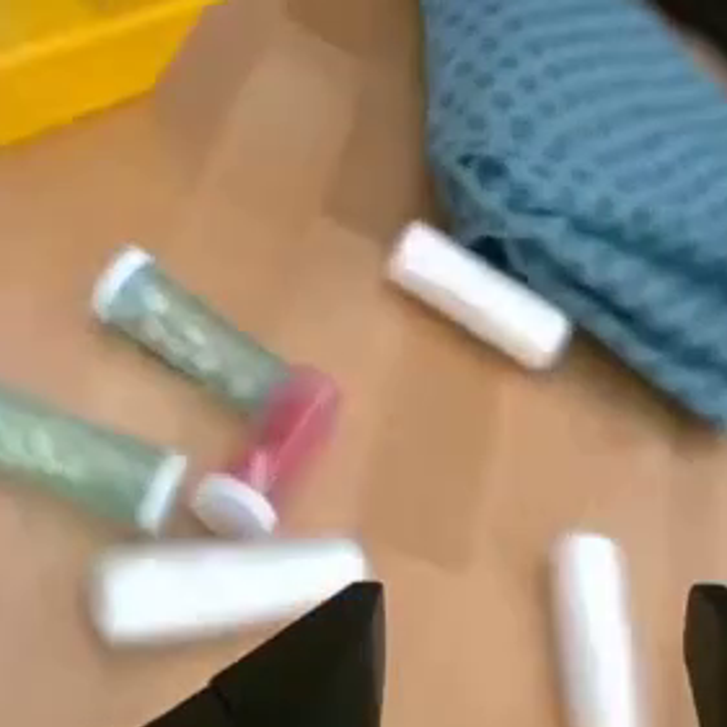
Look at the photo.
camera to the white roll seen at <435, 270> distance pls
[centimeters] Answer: The camera is 35.2 centimeters from the white roll seen at <435, 270>.
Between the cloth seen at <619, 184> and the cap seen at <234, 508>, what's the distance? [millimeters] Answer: Somewhere around 228 millimeters.
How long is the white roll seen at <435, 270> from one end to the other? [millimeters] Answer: Around 84 millimeters, longest side.
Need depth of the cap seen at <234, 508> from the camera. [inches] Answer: Its depth is about 10.6 inches.
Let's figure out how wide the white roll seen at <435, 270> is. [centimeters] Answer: About 2.8 centimeters.
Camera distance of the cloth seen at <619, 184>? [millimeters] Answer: 374 millimeters from the camera.
